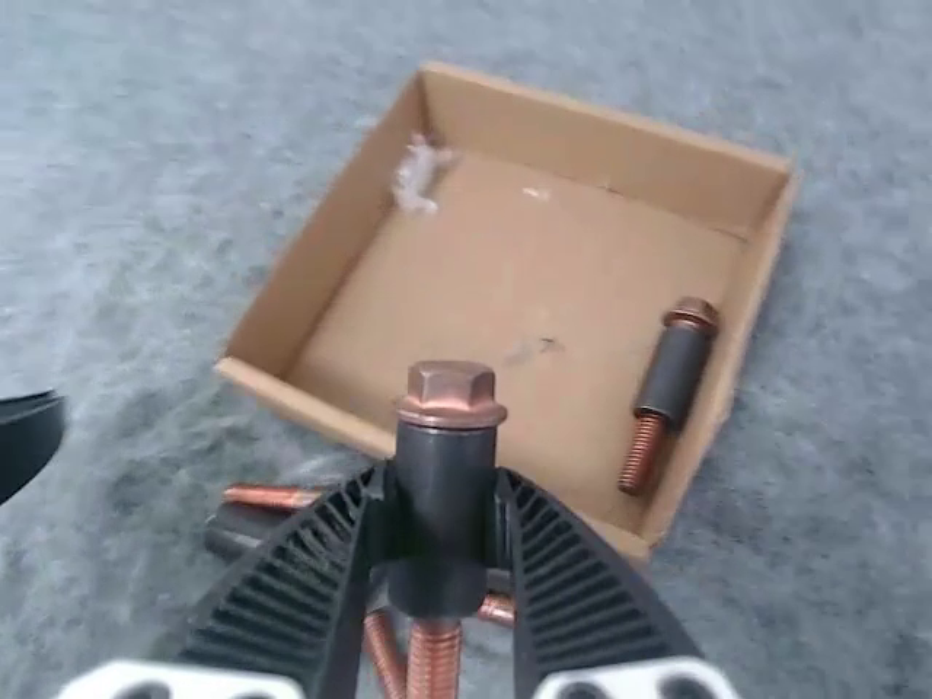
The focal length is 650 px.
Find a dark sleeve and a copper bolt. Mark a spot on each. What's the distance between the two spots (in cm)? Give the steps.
Dark sleeve: pixel (437, 532), depth: about 11.5 cm
Copper bolt: pixel (449, 393), depth: about 11.3 cm
Gap in the image plane: about 2.4 cm
Depth gap = 11.5 - 11.3 = 0.2 cm
Straight-line distance = sqrt(gap in the image plane^2 + depth gap^2) = sqrt(2.4^2 + 0.2^2) = 2.4 cm
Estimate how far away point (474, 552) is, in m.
0.117
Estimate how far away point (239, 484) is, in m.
0.239
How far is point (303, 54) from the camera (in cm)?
36.9
